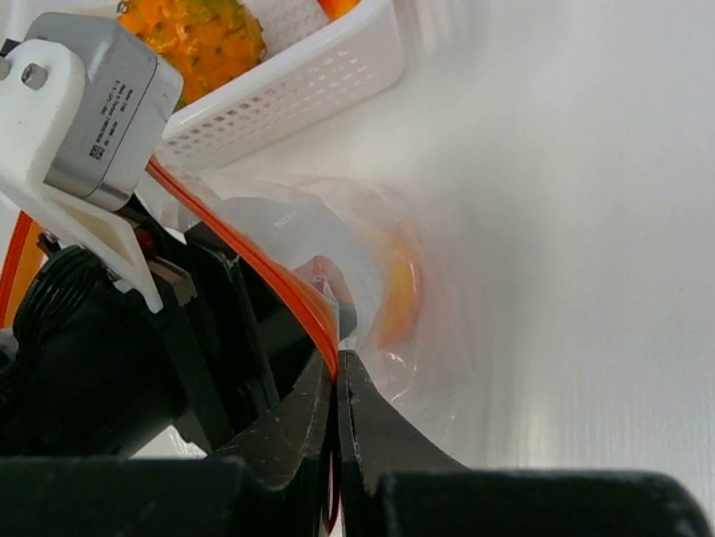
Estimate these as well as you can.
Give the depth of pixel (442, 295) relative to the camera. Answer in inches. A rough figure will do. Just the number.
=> 13
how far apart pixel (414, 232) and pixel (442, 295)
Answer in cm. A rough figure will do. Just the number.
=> 5
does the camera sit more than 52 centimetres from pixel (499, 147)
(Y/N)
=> N
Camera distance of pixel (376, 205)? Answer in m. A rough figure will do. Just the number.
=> 0.36
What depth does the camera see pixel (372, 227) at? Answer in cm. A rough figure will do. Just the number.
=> 35
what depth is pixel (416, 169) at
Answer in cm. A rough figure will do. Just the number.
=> 35
